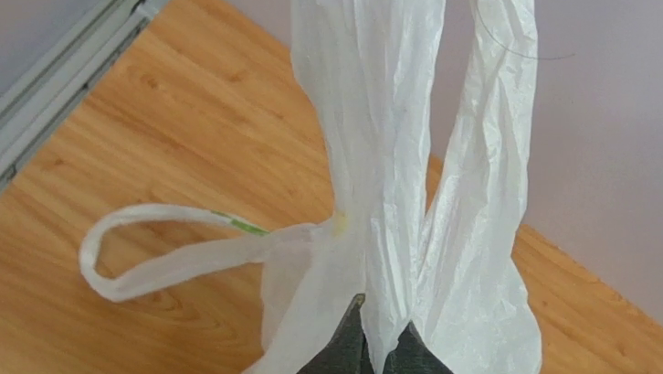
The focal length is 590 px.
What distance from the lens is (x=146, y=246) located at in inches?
19.90

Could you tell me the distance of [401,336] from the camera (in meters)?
0.112

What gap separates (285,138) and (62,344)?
0.293m

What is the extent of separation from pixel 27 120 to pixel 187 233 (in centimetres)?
16.6

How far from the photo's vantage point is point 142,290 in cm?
48.6

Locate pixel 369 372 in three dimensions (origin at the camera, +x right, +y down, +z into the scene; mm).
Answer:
(6, 31, 96)

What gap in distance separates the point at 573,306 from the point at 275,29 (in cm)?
50.9

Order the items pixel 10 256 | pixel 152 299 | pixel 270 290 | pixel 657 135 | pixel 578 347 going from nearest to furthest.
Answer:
1. pixel 10 256
2. pixel 152 299
3. pixel 270 290
4. pixel 657 135
5. pixel 578 347

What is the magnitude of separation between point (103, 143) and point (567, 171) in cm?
50.0

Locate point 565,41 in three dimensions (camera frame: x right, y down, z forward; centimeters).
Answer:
(22.9, -14.1, 57.3)

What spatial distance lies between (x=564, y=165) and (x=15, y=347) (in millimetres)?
574

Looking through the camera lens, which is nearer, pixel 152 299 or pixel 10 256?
pixel 10 256

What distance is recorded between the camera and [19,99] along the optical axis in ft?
1.807

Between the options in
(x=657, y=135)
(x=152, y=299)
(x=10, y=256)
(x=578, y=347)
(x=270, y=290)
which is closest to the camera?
(x=10, y=256)

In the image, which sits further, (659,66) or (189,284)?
(659,66)

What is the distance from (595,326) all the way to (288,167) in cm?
46.6

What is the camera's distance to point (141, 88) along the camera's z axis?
57.4 cm

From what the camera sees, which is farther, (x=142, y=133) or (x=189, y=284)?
(x=142, y=133)

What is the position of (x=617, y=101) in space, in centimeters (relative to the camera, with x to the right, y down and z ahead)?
(29.7, -8.9, 59.9)

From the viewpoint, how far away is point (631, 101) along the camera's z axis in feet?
1.947

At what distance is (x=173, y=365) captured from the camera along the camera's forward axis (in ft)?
1.546

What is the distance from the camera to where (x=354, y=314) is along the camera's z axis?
13.0 cm

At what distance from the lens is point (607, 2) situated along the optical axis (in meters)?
0.531
